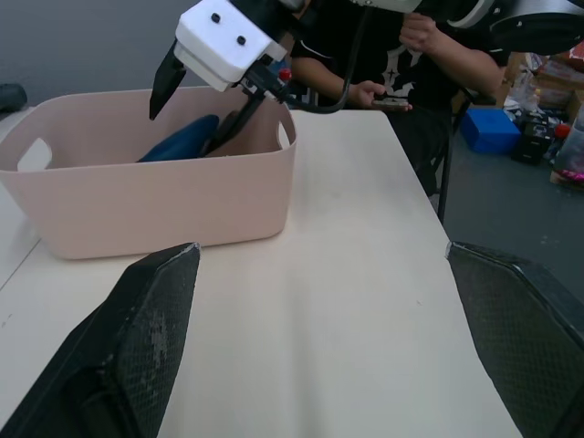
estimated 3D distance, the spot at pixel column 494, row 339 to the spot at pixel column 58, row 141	0.416 m
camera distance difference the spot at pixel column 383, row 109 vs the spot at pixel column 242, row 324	0.629 m
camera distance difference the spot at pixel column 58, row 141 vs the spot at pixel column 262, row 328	0.099 m
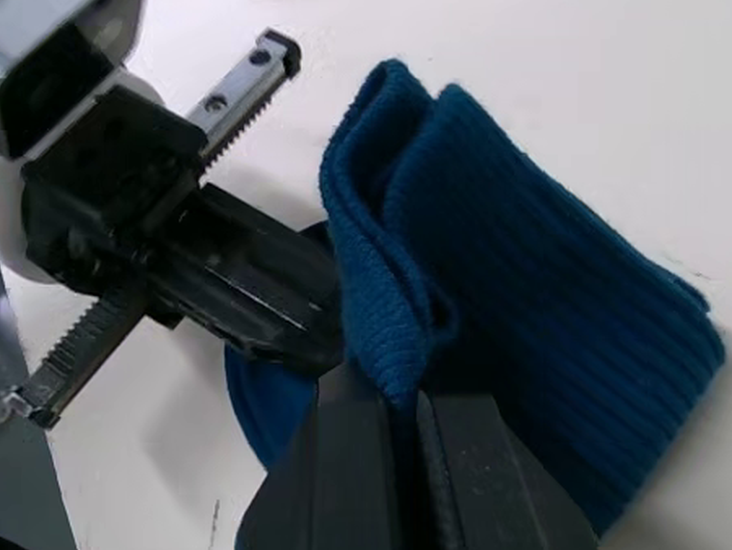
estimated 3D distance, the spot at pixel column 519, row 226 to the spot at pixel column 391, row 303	0.034 m
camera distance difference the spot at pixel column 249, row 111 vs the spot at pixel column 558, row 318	0.063 m
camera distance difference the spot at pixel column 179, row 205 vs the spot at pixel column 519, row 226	0.044 m
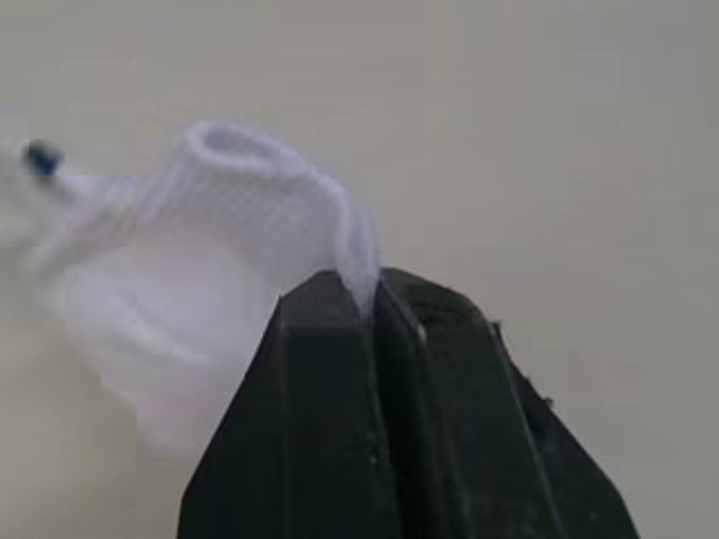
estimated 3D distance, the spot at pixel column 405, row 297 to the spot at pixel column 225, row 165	0.040 m
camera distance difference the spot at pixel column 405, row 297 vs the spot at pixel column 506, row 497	0.021 m
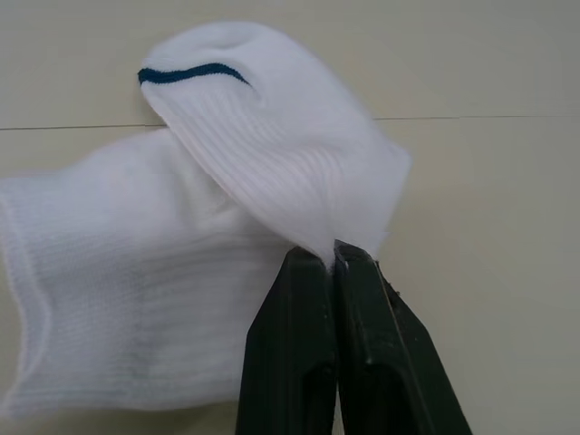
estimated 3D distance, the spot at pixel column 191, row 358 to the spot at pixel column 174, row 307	0.013 m
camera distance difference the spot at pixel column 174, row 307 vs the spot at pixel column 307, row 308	0.023 m
